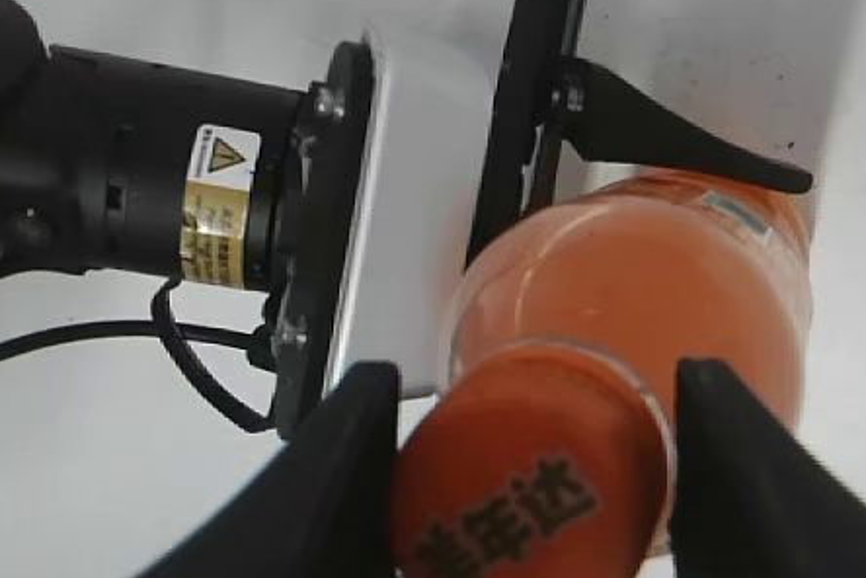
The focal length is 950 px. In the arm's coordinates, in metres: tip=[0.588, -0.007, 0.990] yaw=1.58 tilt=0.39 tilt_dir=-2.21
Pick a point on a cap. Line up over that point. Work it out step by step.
Cap: at (527, 522)
Spot straight below the gripper: (541, 433)
Gap right in the image ≈ 0.005 m
Gap up in the image ≈ -0.001 m
Image right, in the arm's axes = (cos(yaw), sin(yaw)) = (cos(1.58), sin(1.58)) = (-0.009, 1.000)
Image up, in the arm's axes = (-sin(yaw), cos(yaw)) = (-1.000, -0.009)
Move = gap right × image right + gap up × image up = 0.005 × (-0.009, 1.000) + (-0.001) × (-1.000, -0.009) = (0.001, 0.005) m
Goal = tip + move = (0.588, -0.007) + (0.001, 0.005) = (0.589, -0.002) m
Distance to move = √(0.001² + 0.005²) = 0.005 m
Already lined up (within 0.02 m)? 0.005 < 0.02, so yes
